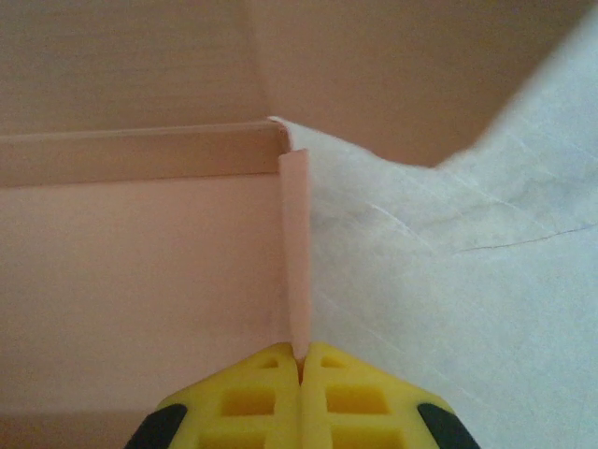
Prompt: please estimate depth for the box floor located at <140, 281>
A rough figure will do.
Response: 13 centimeters.

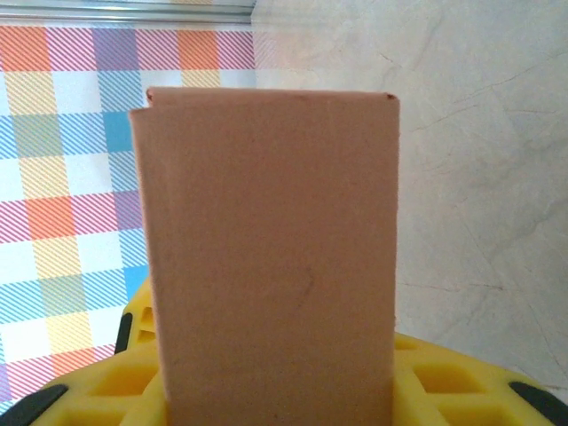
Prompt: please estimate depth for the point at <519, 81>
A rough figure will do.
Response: 18 centimeters.

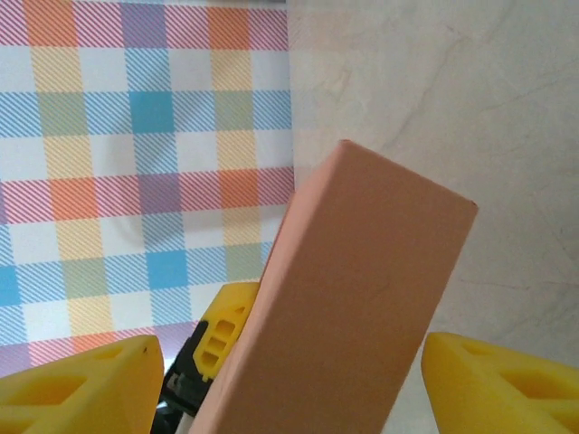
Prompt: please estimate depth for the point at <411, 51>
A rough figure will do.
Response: 32 centimeters.

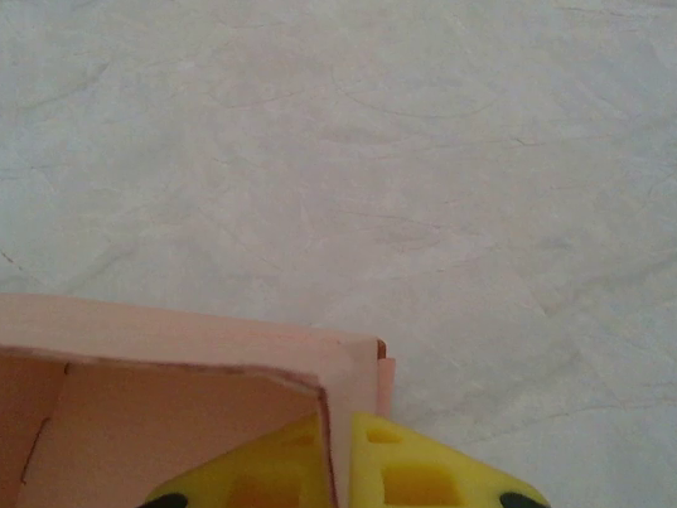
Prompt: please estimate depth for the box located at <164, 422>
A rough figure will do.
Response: 21 centimeters.

